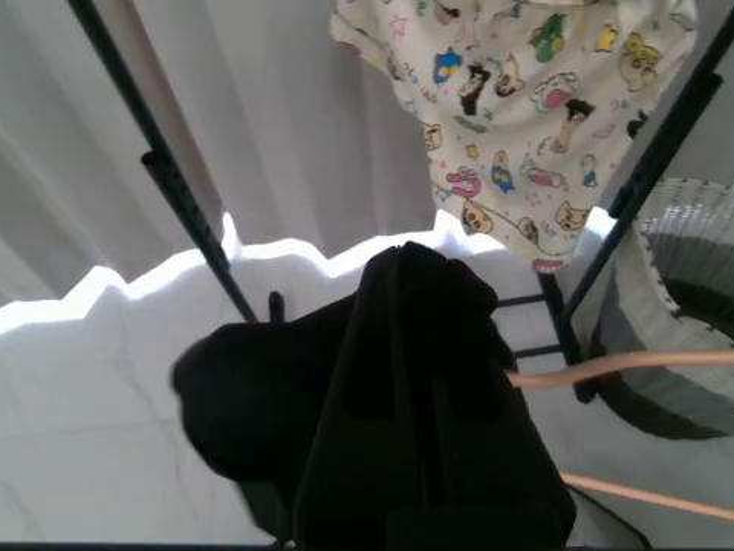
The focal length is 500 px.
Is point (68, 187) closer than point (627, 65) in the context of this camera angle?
No

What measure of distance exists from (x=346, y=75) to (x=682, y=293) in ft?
2.967

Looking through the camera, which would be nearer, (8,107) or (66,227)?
(8,107)

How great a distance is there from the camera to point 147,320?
1.320 m

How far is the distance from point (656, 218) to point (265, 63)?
0.846 metres

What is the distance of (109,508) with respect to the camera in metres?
1.083

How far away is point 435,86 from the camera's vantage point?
0.633 m

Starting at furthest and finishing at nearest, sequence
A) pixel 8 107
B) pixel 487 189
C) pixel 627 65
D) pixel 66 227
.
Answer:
pixel 66 227, pixel 8 107, pixel 487 189, pixel 627 65

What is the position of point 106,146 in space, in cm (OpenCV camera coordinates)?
(-58.2, -28.8, 109.7)

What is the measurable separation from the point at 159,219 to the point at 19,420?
597mm

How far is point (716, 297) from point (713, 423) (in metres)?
0.317

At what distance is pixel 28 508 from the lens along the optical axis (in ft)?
3.557

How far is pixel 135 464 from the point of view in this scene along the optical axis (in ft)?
3.727

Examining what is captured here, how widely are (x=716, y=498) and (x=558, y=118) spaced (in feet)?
3.265

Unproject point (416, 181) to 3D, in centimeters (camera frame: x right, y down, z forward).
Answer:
(12.9, -24.8, 132.6)

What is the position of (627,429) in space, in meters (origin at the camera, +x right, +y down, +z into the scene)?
(0.599, 0.355, 1.150)

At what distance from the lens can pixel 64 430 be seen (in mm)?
1177

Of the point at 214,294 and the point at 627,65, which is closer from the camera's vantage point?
the point at 627,65

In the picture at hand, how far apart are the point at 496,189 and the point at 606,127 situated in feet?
0.628

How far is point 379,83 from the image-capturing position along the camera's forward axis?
105.0cm

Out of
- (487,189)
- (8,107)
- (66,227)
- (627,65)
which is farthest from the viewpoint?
(66,227)

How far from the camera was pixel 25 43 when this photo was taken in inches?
34.40

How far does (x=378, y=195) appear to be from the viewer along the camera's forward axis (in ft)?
4.479
